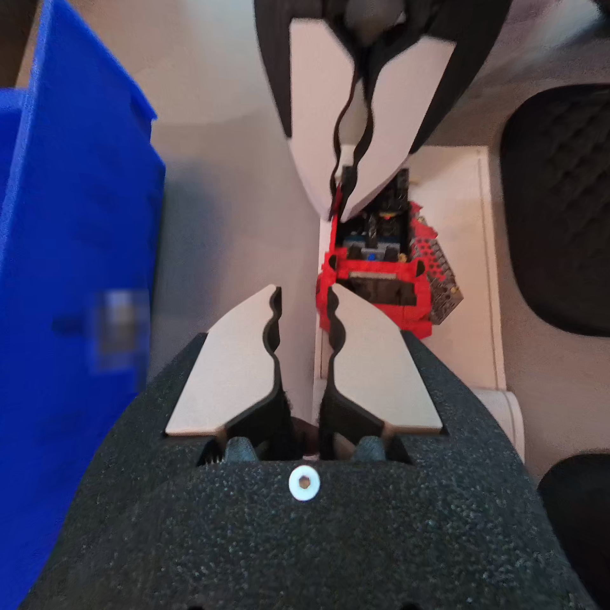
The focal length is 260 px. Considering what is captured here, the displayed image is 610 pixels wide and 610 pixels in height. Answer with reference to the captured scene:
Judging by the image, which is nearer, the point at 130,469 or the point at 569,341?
the point at 130,469

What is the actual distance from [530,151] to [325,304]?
18.4cm

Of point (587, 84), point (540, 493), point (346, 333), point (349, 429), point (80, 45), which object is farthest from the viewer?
point (587, 84)

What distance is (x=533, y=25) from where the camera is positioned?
21.8 cm

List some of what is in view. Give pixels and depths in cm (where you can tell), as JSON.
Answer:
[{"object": "blue bin", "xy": [76, 264]}, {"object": "black padded mat", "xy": [561, 214], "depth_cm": 17.0}, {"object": "booklet", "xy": [462, 346], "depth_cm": 17.6}, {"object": "model", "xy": [373, 267], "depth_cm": 17.1}]

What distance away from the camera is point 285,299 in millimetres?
190

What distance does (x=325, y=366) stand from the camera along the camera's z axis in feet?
0.585

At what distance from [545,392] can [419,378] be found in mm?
160

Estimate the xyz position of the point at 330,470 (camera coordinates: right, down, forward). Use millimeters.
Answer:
(5, 33, 52)

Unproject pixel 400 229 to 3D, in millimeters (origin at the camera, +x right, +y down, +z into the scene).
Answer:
(69, -55, 187)

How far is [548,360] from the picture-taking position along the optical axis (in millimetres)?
172

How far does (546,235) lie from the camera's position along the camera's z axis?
0.170 metres

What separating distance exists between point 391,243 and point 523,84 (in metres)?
0.181

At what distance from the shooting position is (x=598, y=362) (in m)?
0.170

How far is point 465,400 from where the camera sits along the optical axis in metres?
0.069

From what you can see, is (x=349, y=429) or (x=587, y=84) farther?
(x=587, y=84)

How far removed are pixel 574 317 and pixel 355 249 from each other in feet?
0.480

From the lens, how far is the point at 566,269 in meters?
0.165
